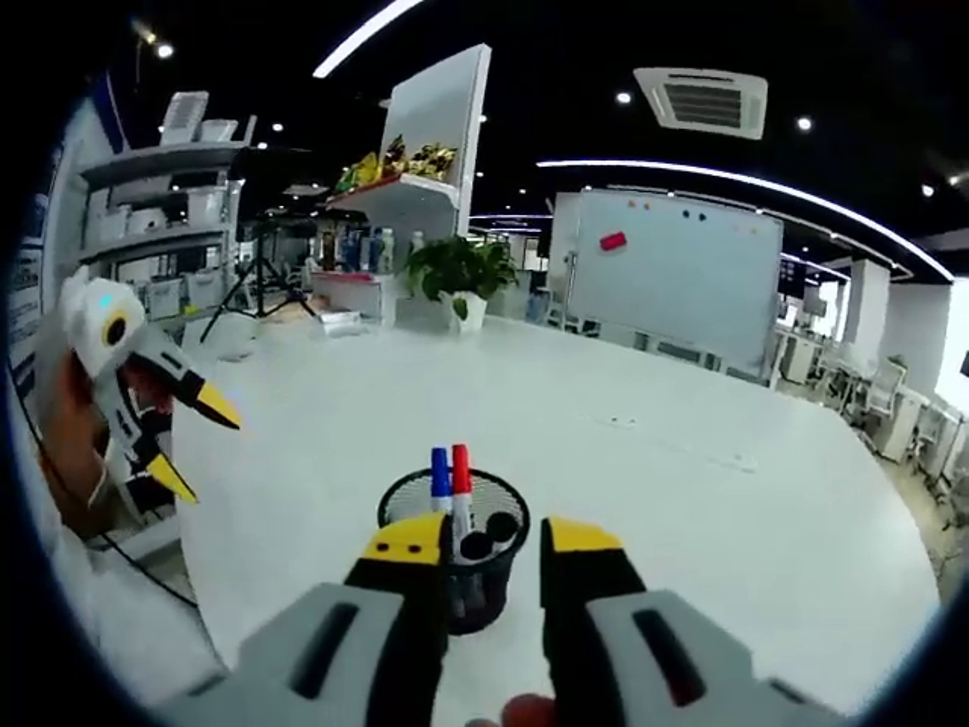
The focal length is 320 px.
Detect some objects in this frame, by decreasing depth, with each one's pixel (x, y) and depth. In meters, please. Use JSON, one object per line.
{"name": "plastic bottle", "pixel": [362, 238], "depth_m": 1.224}
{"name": "red whiteboard eraser", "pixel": [616, 240], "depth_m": 1.202}
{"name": "plastic bottle", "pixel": [385, 265], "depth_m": 1.099}
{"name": "whiteboard", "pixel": [703, 276], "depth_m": 1.026}
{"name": "green potted plant", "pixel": [453, 271], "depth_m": 0.897}
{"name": "black tripod", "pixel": [259, 264], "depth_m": 0.847}
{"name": "red marker", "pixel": [462, 485], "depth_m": 0.194}
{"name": "blue marker", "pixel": [441, 483], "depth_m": 0.192}
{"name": "black mesh pen holder", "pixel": [477, 591], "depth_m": 0.150}

